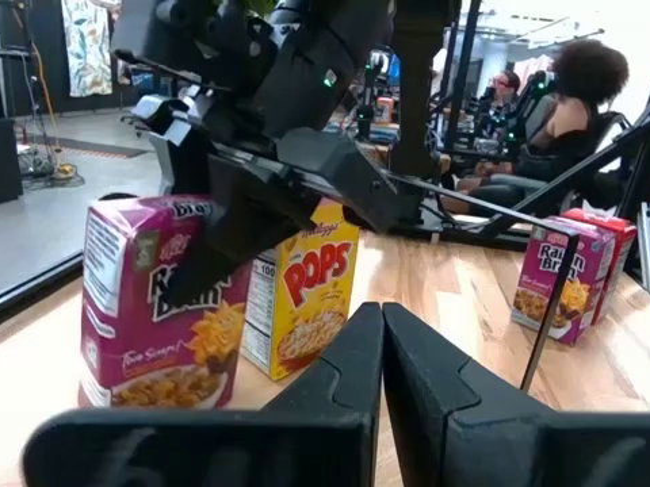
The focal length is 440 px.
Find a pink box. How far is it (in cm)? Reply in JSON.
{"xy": [160, 349], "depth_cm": 22.3}
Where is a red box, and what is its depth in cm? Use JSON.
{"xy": [618, 225], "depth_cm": 50.2}
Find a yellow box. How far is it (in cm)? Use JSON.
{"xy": [298, 302], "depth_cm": 30.2}
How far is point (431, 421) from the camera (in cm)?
6.6
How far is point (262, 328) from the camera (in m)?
0.305
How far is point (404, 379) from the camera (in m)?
0.079
